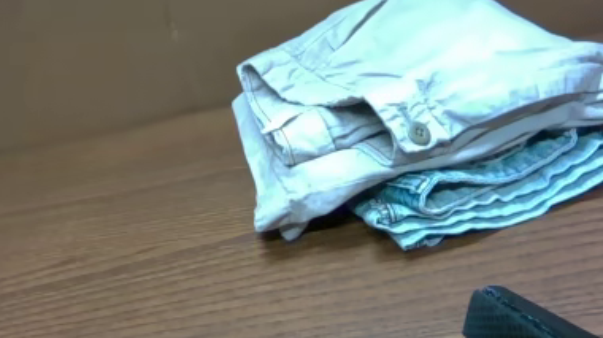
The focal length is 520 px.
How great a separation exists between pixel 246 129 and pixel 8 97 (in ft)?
1.073

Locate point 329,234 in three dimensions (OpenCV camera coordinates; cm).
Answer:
(1.9, 4.8, 39.9)

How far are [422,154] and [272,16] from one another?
0.975ft

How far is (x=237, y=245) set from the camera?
0.406 m

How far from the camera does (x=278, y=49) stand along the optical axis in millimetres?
508

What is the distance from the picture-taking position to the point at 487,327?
3.79 inches

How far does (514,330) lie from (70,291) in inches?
14.93

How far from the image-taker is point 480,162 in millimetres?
374

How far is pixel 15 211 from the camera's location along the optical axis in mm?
510

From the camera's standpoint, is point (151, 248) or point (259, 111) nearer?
point (151, 248)

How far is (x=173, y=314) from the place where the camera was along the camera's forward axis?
35.5 centimetres

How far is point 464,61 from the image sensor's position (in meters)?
0.407

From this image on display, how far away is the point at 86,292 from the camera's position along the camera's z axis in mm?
387

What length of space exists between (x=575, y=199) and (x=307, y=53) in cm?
24.8

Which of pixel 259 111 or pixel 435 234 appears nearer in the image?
pixel 435 234

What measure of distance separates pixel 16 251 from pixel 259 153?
242 millimetres

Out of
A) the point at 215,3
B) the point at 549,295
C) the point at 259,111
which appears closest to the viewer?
the point at 549,295

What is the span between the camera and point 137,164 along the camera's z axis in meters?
0.550

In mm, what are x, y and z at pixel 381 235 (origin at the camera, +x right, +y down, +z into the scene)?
(55, 47, 388)

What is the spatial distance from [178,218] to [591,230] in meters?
0.304

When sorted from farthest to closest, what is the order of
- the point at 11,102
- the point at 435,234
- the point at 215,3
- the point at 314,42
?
1. the point at 11,102
2. the point at 215,3
3. the point at 314,42
4. the point at 435,234

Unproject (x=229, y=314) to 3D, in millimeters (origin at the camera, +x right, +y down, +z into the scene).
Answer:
(-49, 96, 348)

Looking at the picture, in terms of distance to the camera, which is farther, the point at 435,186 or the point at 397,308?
the point at 435,186
